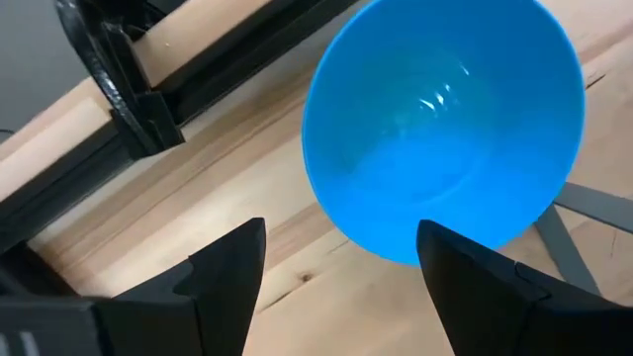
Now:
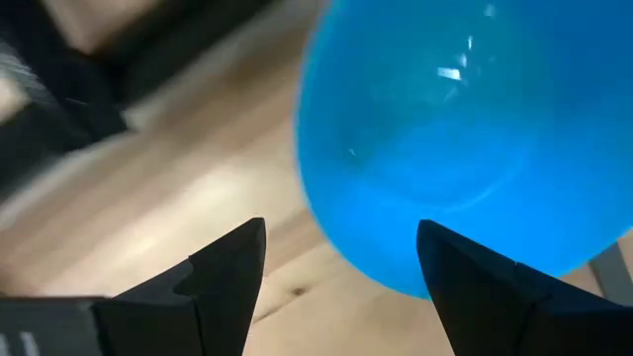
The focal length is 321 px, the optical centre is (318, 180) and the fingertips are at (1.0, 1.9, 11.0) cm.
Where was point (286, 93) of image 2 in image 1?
[295, 115]
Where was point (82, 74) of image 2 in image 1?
[154, 103]
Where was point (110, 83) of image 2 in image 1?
[171, 109]
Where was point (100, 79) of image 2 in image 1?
[165, 106]
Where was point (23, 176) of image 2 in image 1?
[107, 174]
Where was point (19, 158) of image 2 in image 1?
[103, 163]
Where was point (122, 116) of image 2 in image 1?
[180, 131]
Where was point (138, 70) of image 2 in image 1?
[191, 100]
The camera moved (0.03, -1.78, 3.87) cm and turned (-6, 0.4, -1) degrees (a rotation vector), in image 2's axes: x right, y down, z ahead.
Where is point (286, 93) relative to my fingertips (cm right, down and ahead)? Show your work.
Same point in image 1: (295, 115)
Lens distortion: small
Without the rotation = (295, 115) rotated by (6, -0.4, 1) degrees = (294, 79)
Shift in y = 79 - 93 = -14 px
Pixels from centre = 79 - 180 = -101 px
Depth = (focal length × move down - pixels from centre × move ahead) / shift = (321 × (-1.78) - (-101) × 3.87) / (-14) = (-571.38 - (-390.87)) / (-14) = -180.51 / (-14) = 12.9 cm
Right of the camera = (x - centre x) × depth / focal length = (286 - 318) × 12.9 / 321 = -1.3 cm
Down from the camera = (y - centre y) × depth / focal length = (93 - 180) × 12.9 / 321 = -3.5 cm
From the fingertips = (right, down, depth) - fingertips = (-1.3, -3.5, 12.9) - (1.0, 1.9, 11.0) = (-2.3, -5.4, 1.9) cm
Is that point where the fingertips would close? no
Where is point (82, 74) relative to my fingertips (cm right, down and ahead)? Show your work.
Same point in image 1: (154, 103)
Lens distortion: small
Without the rotation = (154, 103) rotated by (6, -0.4, 1) degrees = (148, 63)
Shift in x = 148 - 82 = 66 px
Pixels from centre = 148 - 318 = -170 px
Depth = (focal length × move right - pixels from centre × move ahead) / shift = (321 × 0.03 - (-170) × 3.87) / 66 = (9.63 - (-657.9)) / 66 = 667.53 / 66 = 10.1 cm
Right of the camera = (x - centre x) × depth / focal length = (82 - 318) × 10.1 / 321 = -7.4 cm
Down from the camera = (y - centre y) × depth / focal length = (74 - 180) × 10.1 / 321 = -3.3 cm
From the fingertips = (right, down, depth) - fingertips = (-7.4, -3.3, 10.1) - (1.0, 1.9, 11.0) = (-8.4, -5.2, -0.9) cm
Is that point where the fingertips would close? no
